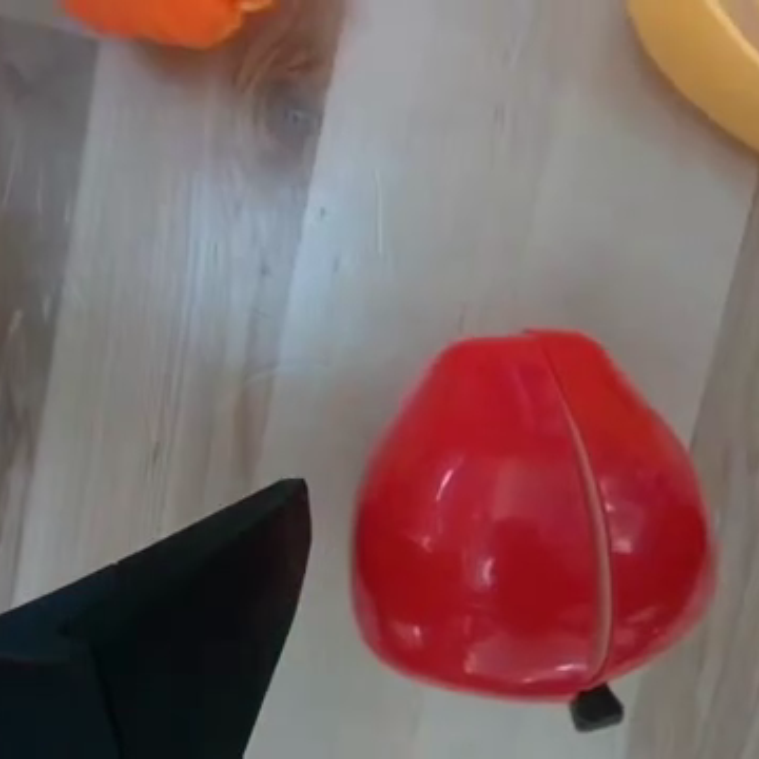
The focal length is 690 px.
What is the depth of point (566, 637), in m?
0.093
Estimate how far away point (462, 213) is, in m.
0.136
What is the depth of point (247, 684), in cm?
8.6
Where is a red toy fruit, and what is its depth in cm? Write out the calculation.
Location: (532, 549)
Endpoints: (528, 696), (544, 331)
Size in the image = √((544 - 528)² + (696 - 331)²) = 365 px
Physical size ≈ 5.3 cm
Distance from the camera = focal length × physical size / size in the image = 690 × 5.3 / 365 = 10.0 cm
